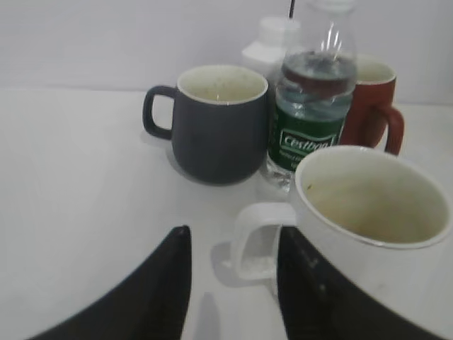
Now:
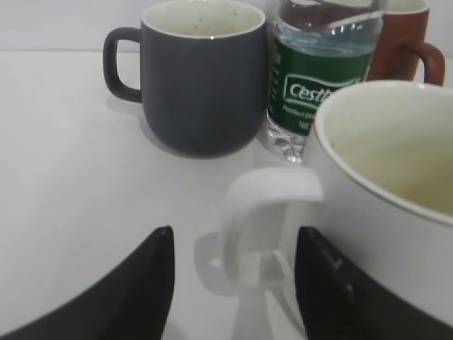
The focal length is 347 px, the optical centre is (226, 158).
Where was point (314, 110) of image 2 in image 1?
[301, 156]
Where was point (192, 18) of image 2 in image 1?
[213, 78]
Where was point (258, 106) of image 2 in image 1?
[261, 148]
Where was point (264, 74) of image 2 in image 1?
[266, 126]
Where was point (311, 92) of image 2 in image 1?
[299, 143]
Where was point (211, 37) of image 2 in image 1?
[227, 104]
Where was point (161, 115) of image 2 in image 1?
[187, 153]
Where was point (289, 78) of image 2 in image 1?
[283, 132]
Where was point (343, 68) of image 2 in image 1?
[322, 128]
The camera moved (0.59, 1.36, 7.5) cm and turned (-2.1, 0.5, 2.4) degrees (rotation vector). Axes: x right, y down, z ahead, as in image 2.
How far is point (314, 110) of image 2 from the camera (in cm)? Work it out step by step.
Same point in image 1: (301, 156)
Lens distortion: small
With the camera's turn undone = (301, 156) rotated by (2.1, -0.5, -2.4) degrees = (297, 140)
Shift in y = 140 - 110 = 30 px
Pixels from centre = 140 - 158 = -18 px
Depth = (focal length * move down - pixels from centre * move ahead) / shift = (347 * 1.36 - (-18) * 7.5) / 30 = (471.92 - (-135)) / 30 = 606.92 / 30 = 20.2 cm
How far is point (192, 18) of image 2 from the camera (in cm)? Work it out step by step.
Same point in image 1: (213, 78)
Lens distortion: small
With the camera's turn undone = (213, 78) rotated by (2.1, -0.5, -2.4) degrees = (206, 65)
Shift in y = 65 - 18 = 47 px
Pixels from centre = 65 - 158 = -93 px
Depth = (focal length * move down - pixels from centre * move ahead) / shift = (347 * 1.36 - (-93) * 7.5) / 47 = (471.92 - (-697.5)) / 47 = 1169.42 / 47 = 24.9 cm
